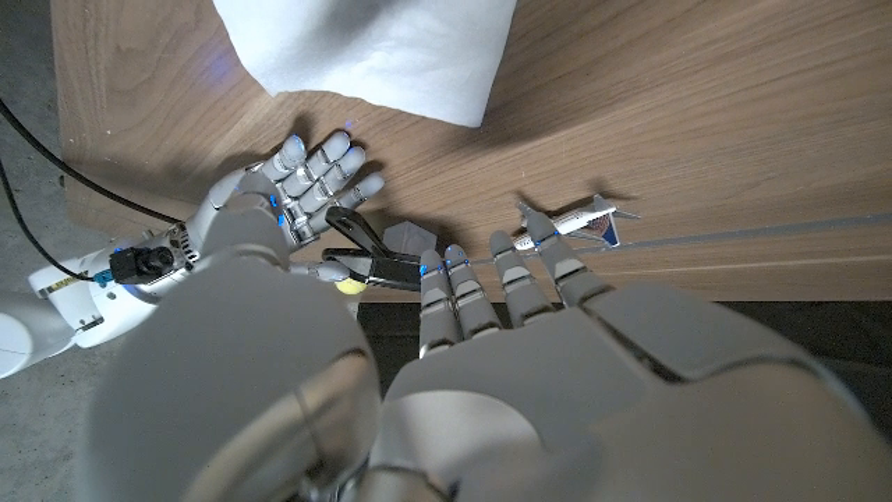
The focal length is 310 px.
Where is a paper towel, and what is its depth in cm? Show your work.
Location: (404, 55)
Opposite edges: (243, 63), (498, 63)
Size in pixels = 498 - 243 = 255 px
Real size: about 15.3 cm
Depth = focal length * real size / size in pixels = 310 * 15.3 / 255 = 18.6 cm
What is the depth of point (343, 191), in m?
0.31
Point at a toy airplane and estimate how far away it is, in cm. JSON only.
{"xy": [590, 215], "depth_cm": 27.5}
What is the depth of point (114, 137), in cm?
33.1
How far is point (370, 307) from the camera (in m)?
1.17
